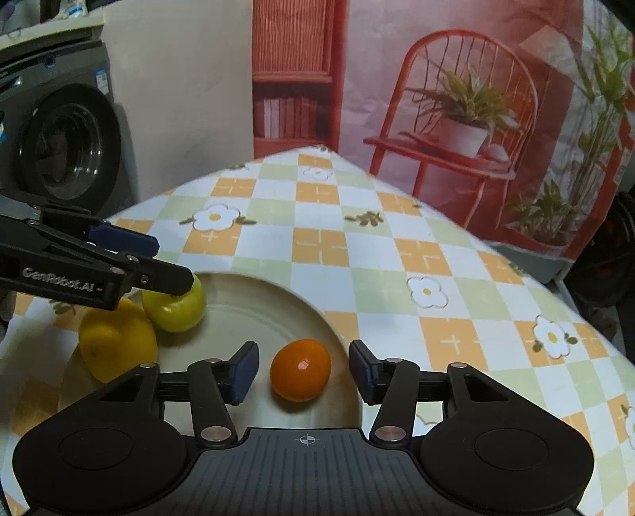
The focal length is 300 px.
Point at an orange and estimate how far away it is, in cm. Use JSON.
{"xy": [301, 375], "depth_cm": 16.1}
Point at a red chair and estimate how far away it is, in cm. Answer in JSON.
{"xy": [436, 150], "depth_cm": 65.6}
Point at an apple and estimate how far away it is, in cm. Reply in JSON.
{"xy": [179, 312], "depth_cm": 18.1}
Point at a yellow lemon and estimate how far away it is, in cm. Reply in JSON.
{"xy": [117, 345], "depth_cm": 14.6}
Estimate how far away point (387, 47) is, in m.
0.49
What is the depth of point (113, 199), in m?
1.00
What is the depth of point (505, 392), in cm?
6.5
